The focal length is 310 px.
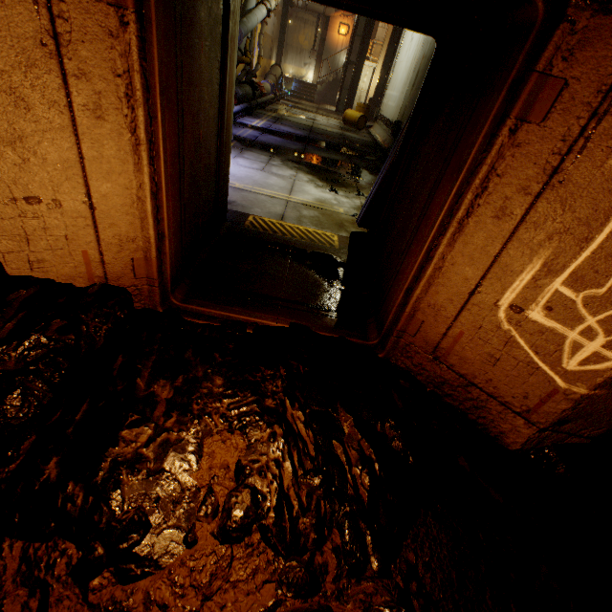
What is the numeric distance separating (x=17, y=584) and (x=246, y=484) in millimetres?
913

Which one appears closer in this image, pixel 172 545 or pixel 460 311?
pixel 172 545

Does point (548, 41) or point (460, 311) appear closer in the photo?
point (548, 41)

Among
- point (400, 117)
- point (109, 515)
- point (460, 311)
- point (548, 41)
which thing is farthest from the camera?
point (400, 117)

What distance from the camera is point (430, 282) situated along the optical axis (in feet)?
7.42

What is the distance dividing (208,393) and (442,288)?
5.86 feet

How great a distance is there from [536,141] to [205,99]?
245 centimetres

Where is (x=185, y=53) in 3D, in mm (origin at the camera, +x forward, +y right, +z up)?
(2066, -817, 1708)

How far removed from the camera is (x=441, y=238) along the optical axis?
211cm

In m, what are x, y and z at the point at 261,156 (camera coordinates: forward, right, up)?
(7.85, -1.14, 3.84)

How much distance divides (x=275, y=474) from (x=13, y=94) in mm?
2277

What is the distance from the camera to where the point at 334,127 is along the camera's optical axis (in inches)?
614

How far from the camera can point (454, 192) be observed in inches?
77.9

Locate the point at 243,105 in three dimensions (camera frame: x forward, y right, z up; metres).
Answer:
(12.41, -2.54, 8.12)

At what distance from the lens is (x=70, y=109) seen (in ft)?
5.20

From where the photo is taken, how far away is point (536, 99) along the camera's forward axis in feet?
5.17

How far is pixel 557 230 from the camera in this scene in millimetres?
1708

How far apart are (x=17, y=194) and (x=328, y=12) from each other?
32.2 m

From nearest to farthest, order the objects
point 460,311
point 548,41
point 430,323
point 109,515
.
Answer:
point 109,515, point 548,41, point 460,311, point 430,323

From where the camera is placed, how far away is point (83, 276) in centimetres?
212

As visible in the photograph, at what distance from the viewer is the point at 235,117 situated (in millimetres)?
11156

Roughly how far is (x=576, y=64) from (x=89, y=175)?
8.54 feet

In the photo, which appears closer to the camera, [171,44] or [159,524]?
[159,524]
